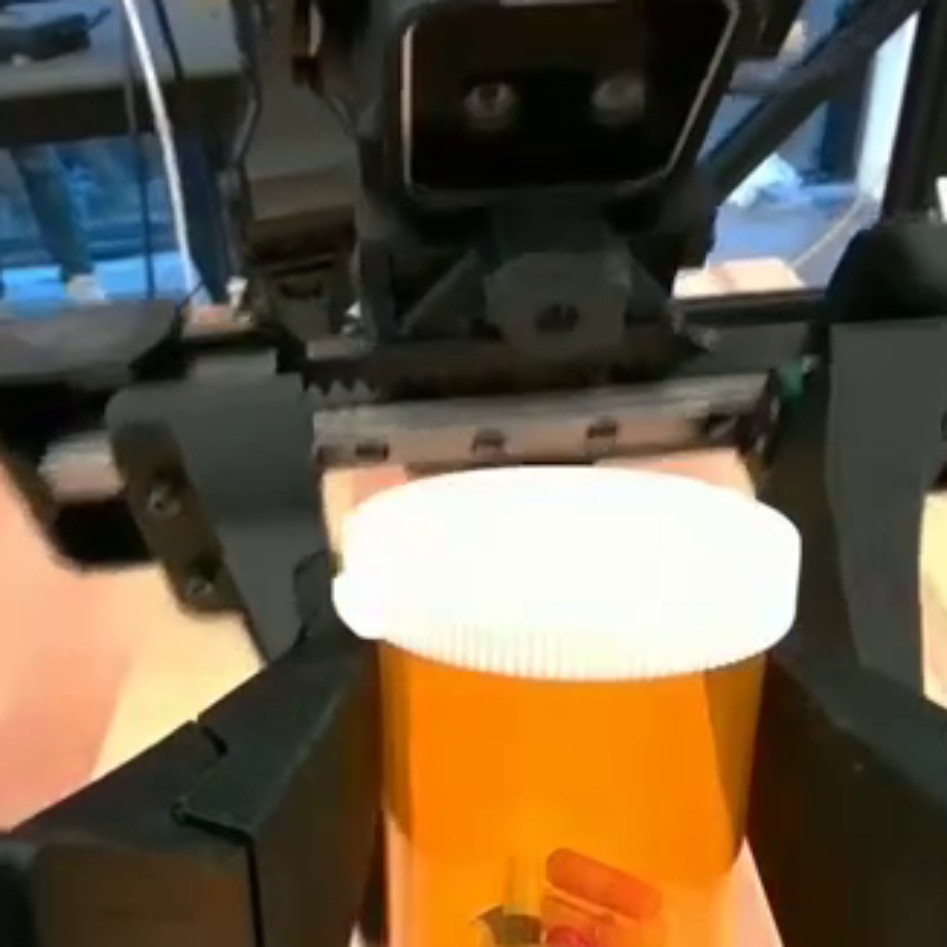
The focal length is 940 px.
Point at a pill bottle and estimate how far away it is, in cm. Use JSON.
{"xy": [567, 594], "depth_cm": 8.2}
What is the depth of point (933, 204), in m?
0.531
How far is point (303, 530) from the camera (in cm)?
13.2
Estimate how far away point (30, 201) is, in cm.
285.1
